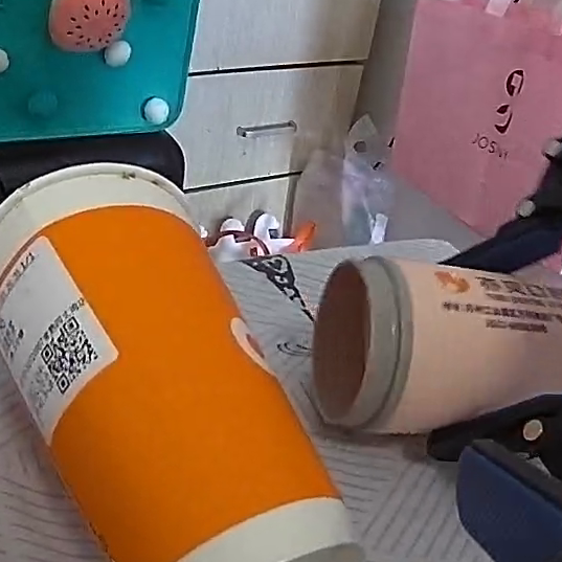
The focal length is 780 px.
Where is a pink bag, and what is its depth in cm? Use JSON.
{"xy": [503, 79], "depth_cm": 82.9}
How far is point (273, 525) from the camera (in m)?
0.168
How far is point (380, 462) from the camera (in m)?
0.264
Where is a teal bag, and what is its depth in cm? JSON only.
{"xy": [32, 26], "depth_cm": 66.2}
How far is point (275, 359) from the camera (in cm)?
30.1
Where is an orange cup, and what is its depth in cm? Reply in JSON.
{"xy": [183, 451], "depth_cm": 18.1}
